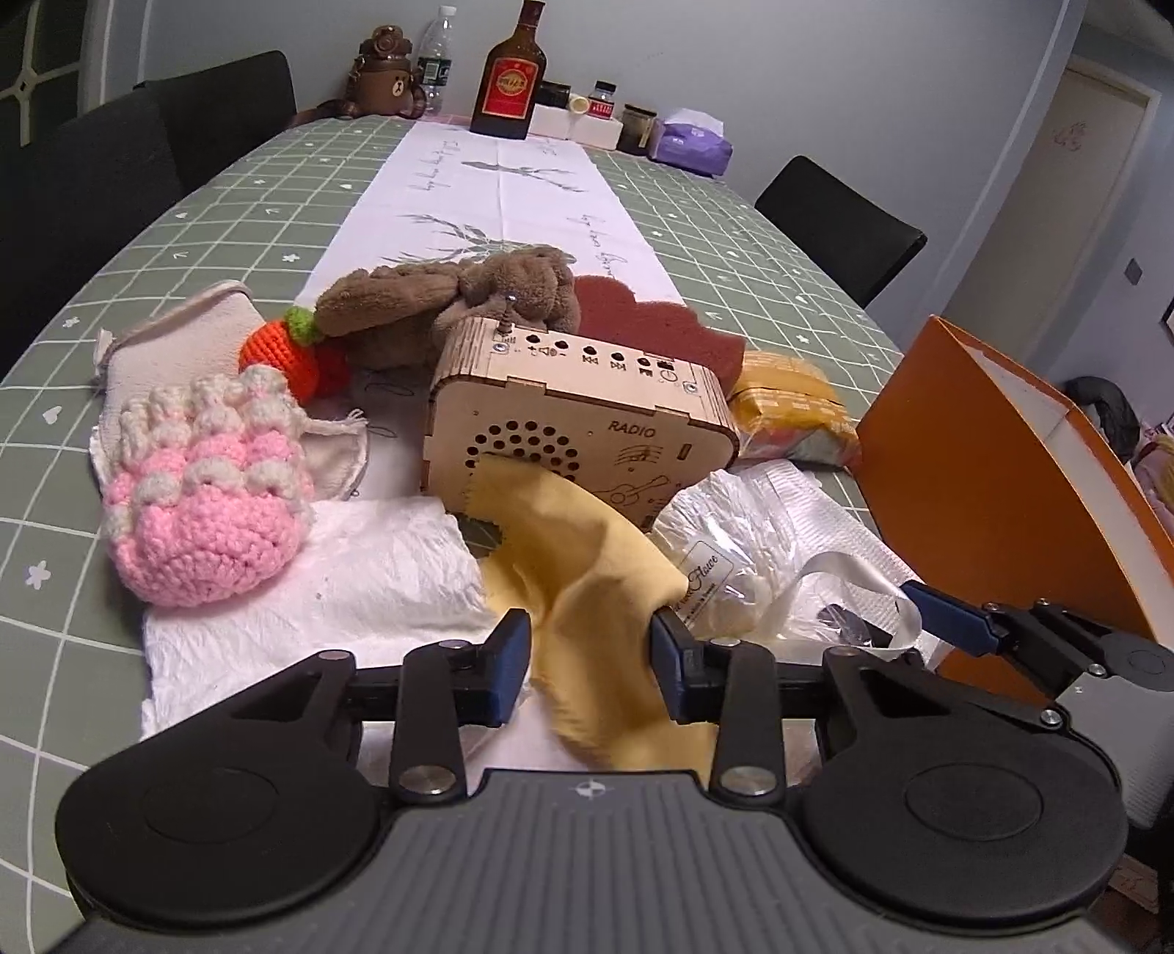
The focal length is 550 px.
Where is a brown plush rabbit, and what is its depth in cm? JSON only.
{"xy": [470, 294], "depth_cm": 21.3}
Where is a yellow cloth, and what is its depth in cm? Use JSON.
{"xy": [588, 558], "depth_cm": 17.8}
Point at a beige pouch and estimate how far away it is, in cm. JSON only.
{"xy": [184, 331], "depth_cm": 21.0}
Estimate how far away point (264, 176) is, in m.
0.435
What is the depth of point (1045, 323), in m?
1.655
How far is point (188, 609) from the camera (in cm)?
13.4
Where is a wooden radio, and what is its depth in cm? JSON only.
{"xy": [580, 419], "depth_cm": 18.6}
